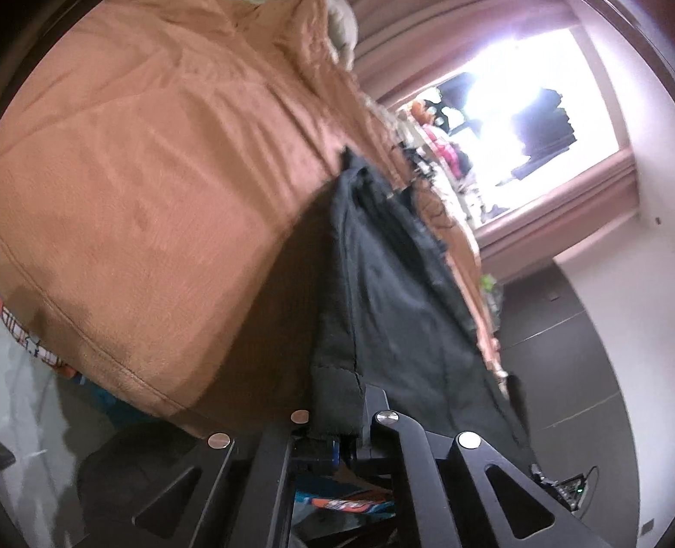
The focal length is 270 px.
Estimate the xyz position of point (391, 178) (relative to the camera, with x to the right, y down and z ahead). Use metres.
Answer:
(0.167, -0.301, 0.777)

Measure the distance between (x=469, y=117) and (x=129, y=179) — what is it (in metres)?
2.673

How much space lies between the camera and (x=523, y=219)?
1.596 meters

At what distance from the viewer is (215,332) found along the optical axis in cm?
13.3

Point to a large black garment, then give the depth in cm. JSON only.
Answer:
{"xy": [395, 293], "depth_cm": 33.8}

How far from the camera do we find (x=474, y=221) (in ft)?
6.053

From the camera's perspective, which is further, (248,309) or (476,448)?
(248,309)

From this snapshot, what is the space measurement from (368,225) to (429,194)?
643 mm

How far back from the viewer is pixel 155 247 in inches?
4.85

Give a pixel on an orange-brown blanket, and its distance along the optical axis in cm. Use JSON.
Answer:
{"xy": [158, 177], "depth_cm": 14.3}

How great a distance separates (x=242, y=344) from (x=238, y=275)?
0.046m

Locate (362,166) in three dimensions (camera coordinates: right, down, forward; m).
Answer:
(0.051, -0.225, 0.523)

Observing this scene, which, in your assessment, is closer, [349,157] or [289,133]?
[289,133]

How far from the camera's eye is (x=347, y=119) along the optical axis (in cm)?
70.1

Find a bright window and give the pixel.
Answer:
(511,103)

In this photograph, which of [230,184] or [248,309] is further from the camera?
[230,184]

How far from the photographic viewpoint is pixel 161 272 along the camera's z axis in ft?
0.397

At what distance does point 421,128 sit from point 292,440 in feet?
6.749

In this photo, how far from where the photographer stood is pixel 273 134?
312 millimetres

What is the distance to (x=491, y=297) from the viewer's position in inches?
69.98
